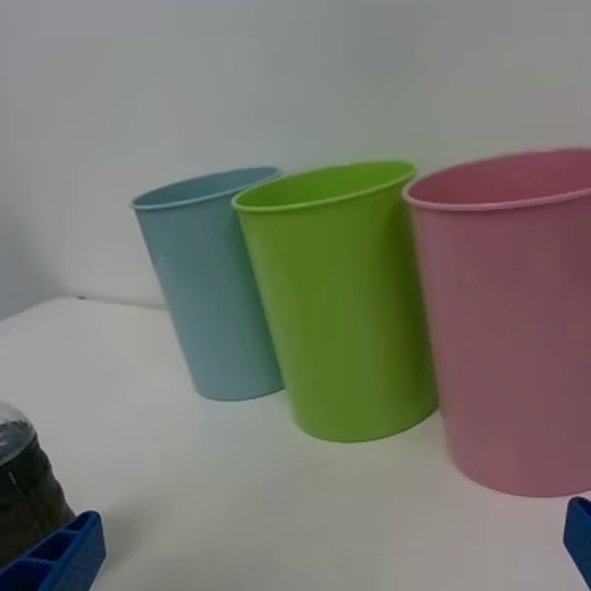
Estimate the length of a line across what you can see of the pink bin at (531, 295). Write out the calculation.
True span ~ 26.5 cm
Edge pixels: (526, 154), (526, 493)
Span in pixels = 493 - 154 = 339 px
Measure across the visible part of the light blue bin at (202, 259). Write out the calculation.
True span ~ 25.7 cm
Edge pixels: (204, 175), (208, 397)
Span in pixels = sqrt((208 - 204)**2 + (397 - 175)**2) = 222 px
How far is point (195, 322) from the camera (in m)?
0.65
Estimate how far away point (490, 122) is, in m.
0.57
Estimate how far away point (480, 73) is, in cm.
55.2
